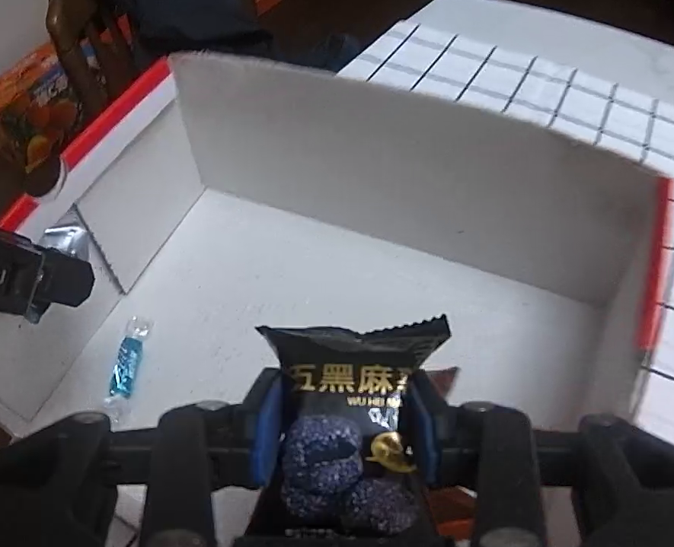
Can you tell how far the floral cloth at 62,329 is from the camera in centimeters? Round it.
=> Not found
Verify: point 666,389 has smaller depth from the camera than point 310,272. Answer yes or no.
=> Yes
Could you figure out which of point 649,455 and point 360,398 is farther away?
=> point 360,398
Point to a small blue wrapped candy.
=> 125,360
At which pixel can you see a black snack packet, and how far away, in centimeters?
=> 353,371, 14 cm
